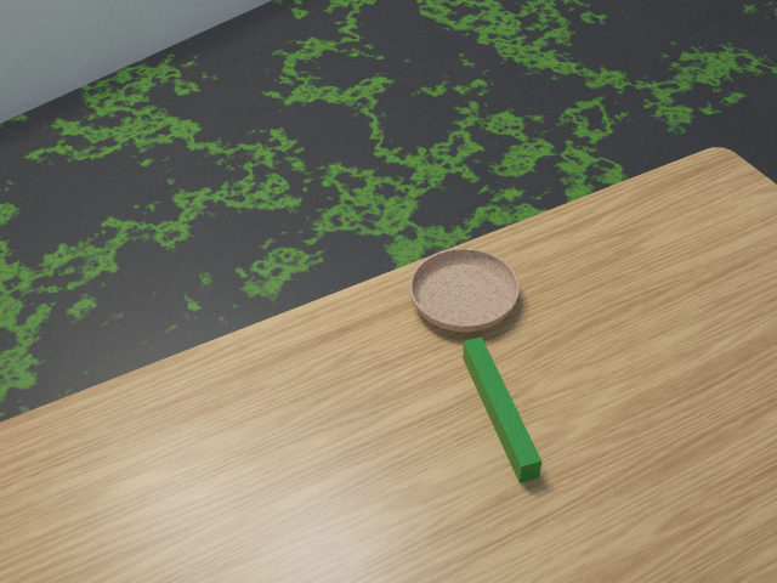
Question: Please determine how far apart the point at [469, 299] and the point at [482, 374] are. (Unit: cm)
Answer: 7.6cm

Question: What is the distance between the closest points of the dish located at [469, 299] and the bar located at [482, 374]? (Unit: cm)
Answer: 1.3cm

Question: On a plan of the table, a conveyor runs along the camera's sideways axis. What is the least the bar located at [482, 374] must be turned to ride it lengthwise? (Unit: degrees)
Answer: 74 deg

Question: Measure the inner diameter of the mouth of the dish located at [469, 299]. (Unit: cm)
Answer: 6.9cm

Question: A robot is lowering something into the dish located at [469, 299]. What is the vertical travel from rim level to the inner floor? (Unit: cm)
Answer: 1.0cm

